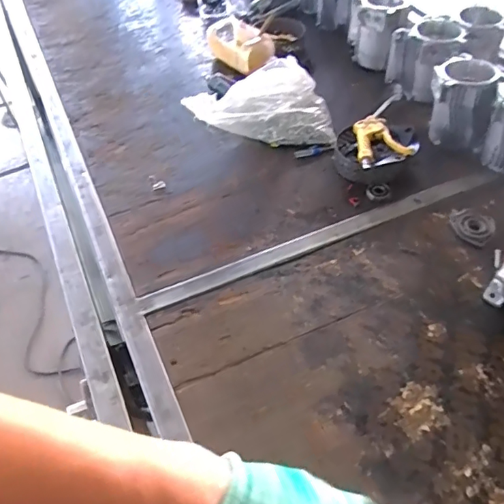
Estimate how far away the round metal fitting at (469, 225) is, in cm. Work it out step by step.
Edge pixels: (449, 215), (493, 234)
Actual size ≈ 7.8 cm
Apparent size = √((493 - 449)² + (234 - 215)²) = 48 px
Focal length ≈ 500 px
Depth = focal length · actual size / apparent size = 500 · 7.8 / 48 = 81.2 cm
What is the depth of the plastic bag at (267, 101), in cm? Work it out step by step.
Edge pixels: (180, 102), (326, 102)
Actual size ≈ 28.9 cm
Apparent size = 326 - 180 = 146 px
Depth = focal length · actual size / apparent size = 500 · 28.9 / 146 = 99.0 cm
